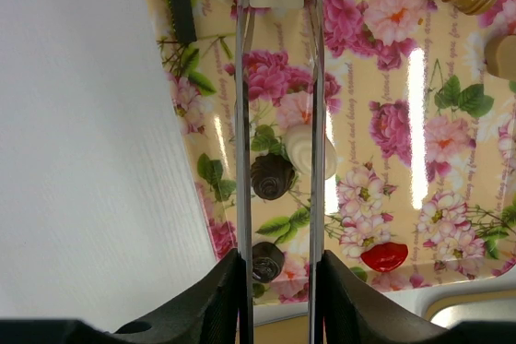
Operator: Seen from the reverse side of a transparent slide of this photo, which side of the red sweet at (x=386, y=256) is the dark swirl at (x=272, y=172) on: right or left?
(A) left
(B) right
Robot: (B)
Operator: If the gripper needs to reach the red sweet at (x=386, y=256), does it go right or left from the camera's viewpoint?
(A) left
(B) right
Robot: (B)
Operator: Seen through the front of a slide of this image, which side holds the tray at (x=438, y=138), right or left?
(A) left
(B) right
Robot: (B)
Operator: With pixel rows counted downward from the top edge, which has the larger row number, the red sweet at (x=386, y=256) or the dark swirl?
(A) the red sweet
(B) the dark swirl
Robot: (A)
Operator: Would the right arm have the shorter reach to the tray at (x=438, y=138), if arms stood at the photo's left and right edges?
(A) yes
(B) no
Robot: (A)
